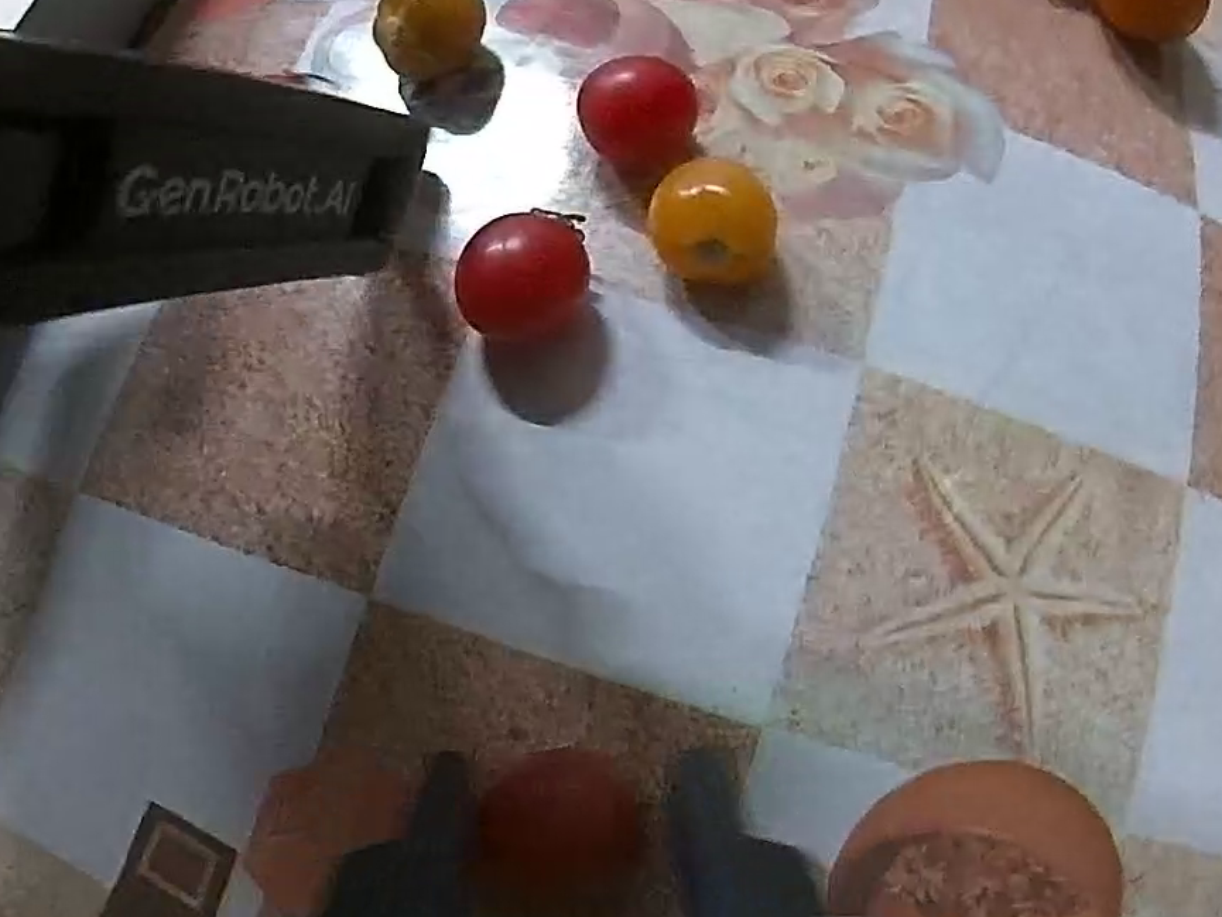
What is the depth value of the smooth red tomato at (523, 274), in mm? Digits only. 129
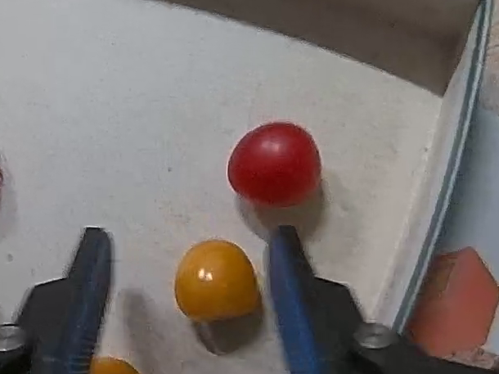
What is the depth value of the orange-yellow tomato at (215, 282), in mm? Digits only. 119
